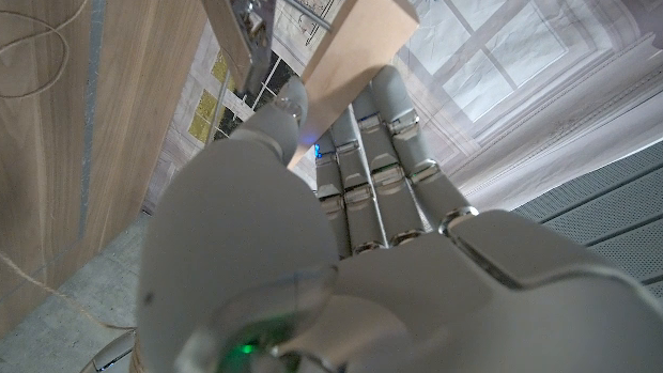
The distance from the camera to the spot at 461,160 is 0.604 metres.
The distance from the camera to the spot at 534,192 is 0.621 metres.
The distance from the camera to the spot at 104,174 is 0.544 metres.
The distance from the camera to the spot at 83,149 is 0.434 metres.
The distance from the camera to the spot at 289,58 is 0.543 metres.
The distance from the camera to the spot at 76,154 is 0.426 metres.
